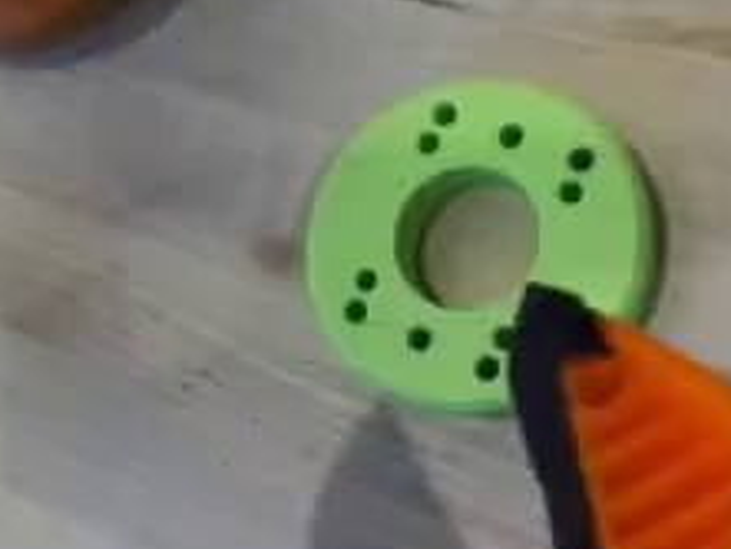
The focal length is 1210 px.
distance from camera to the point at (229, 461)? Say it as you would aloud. Thirty-five centimetres.
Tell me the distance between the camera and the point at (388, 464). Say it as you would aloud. Thirty-three centimetres.
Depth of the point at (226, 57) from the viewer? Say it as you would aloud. Thirty-seven centimetres.
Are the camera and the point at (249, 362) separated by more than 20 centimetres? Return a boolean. True
